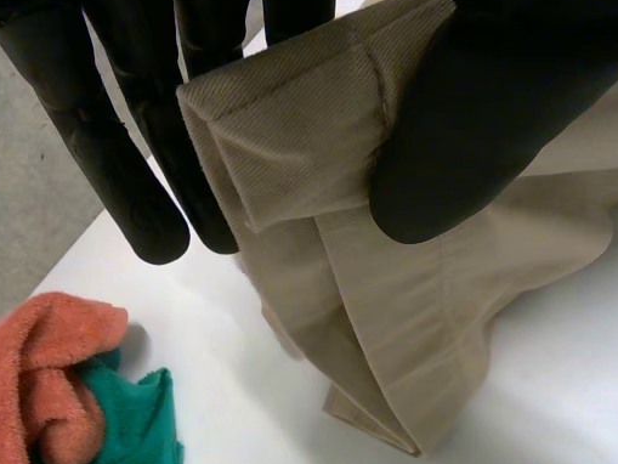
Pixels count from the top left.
Query: What's the depth to the green cloth seen at <129, 448>?
Result: 29.9 centimetres
Query: Which has the lower depth value, the surface at <205, 446> or the surface at <477, 377>?
Result: the surface at <477, 377>
Query: Now find how far the surface at <527, 356> is from the green cloth seen at <129, 448>.
Result: 24.7 centimetres
Query: Report the depth value at the surface at <71, 299>.
Result: 32.2 centimetres
Query: Let me know the depth of the surface at <137, 416>.
Result: 30.8 centimetres
Query: From where this photo was taken, how far away is the surface at <117, 386>?
Result: 31.4 centimetres
Query: how about the surface at <527, 356>, is it farther than 9 centimetres from the camera
Result: yes
